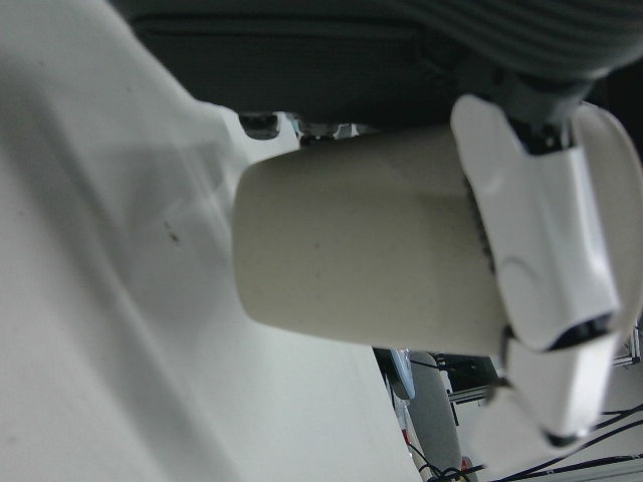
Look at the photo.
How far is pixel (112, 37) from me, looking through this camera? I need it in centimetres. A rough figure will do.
17
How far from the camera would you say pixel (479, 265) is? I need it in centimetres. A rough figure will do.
10
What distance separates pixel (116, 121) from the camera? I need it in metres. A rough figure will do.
0.16
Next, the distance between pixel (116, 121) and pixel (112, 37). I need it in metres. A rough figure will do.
0.04
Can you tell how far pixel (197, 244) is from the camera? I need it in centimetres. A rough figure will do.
20
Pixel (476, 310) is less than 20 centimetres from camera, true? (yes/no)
Yes.
